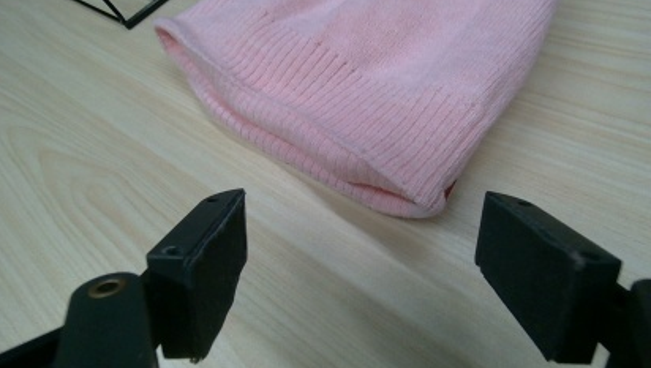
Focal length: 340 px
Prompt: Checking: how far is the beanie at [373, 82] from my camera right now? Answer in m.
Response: 0.161

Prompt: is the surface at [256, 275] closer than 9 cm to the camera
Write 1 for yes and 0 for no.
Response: 0

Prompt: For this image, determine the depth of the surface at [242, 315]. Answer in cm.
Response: 13.4

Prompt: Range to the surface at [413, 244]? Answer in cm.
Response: 13.5

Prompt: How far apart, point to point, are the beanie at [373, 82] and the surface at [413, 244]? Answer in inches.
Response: 3.0

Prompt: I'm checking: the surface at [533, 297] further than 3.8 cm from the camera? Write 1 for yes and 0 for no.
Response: 1

